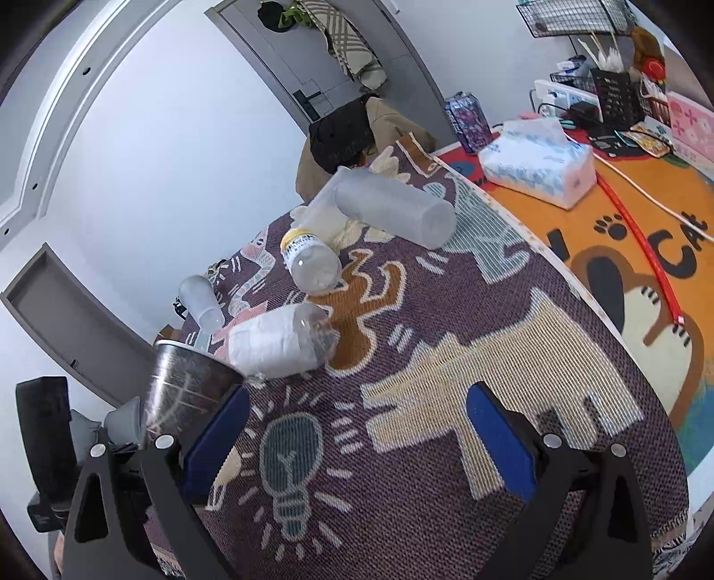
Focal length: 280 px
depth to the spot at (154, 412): 6.2in
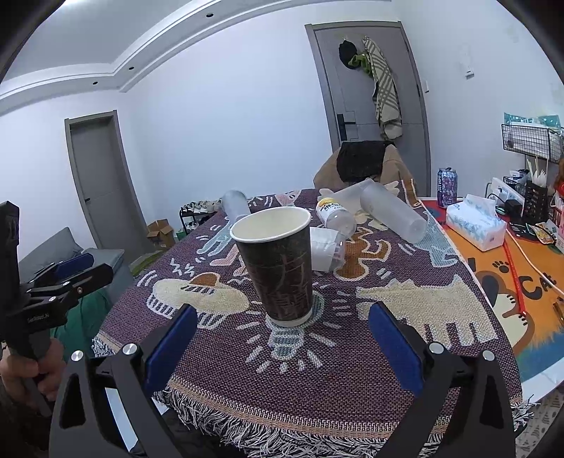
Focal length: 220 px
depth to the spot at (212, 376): 8.2in
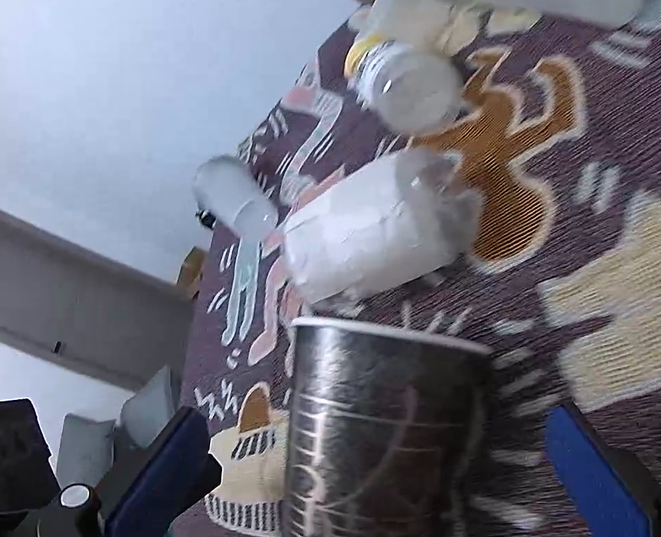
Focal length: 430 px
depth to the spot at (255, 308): 18.0in
